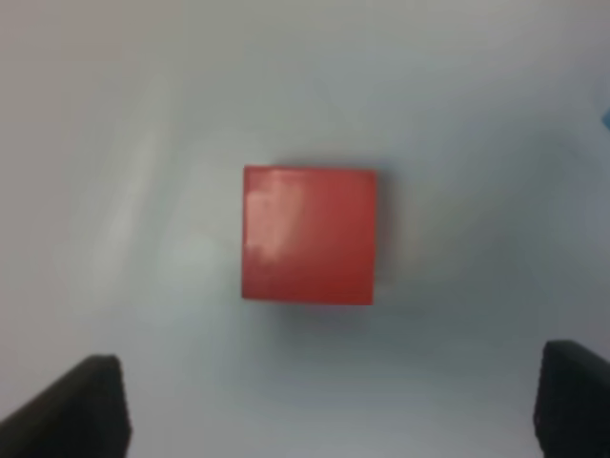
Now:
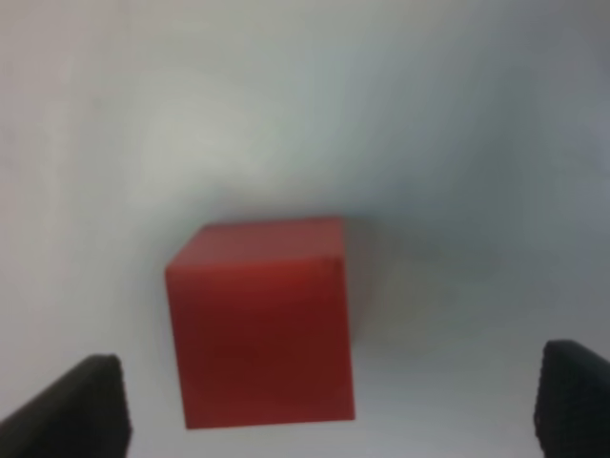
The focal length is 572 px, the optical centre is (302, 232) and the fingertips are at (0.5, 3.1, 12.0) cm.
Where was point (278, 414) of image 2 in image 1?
[313, 292]
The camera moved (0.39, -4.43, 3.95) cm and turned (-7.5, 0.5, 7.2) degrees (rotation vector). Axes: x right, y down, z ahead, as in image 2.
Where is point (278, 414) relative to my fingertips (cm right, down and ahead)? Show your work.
Match in image 1: (313, 292)
Lens distortion: small
Without the rotation = (313, 292) rotated by (7.5, -0.5, -7.2) degrees = (311, 216)
Parallax in y = 216 - 414 = -198 px
Pixels from centre = 216 - 232 = -16 px
Depth = (focal length * move down - pixels from centre * move ahead) / parallax = (572 * (-4.43) - (-16) * 3.95) / (-198) = (-2533.96 - (-63.2)) / (-198) = -2470.76 / (-198) = 12.5 cm
Right of the camera = (x - centre x) * depth / focal length = (278 - 302) * 12.5 / 572 = -0.5 cm
Down from the camera = (y - centre y) * depth / focal length = (414 - 232) * 12.5 / 572 = 4.0 cm
Offset = (right, down, depth) - fingertips = (-0.5, 4.0, 12.5) - (0.5, 3.1, 12.0) = (-1.0, 0.9, 0.5) cm
Is that point where the fingertips would close? maybe
